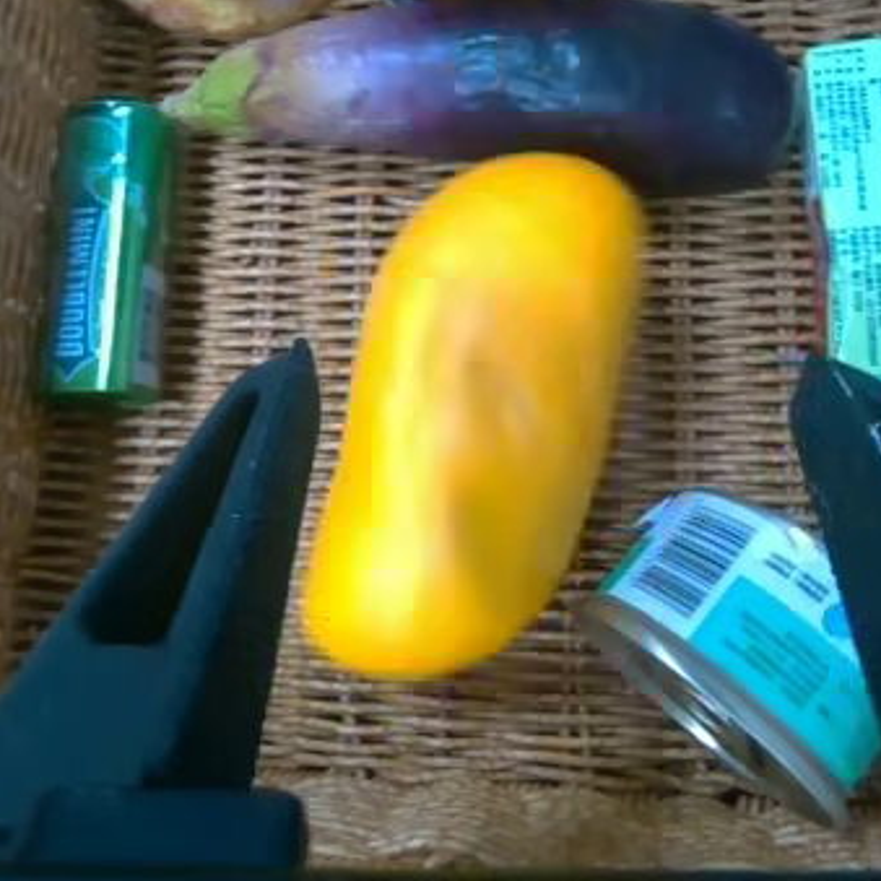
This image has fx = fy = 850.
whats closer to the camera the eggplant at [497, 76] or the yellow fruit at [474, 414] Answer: Looks like the yellow fruit.
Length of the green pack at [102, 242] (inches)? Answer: 3.3 in end to end.
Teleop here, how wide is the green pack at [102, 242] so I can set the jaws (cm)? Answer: Looks like 2.9 cm.
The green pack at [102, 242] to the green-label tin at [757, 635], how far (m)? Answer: 0.189 m
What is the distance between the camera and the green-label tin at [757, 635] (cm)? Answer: About 15.2 cm from the camera.
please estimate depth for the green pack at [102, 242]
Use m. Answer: Its depth is about 0.224 m.
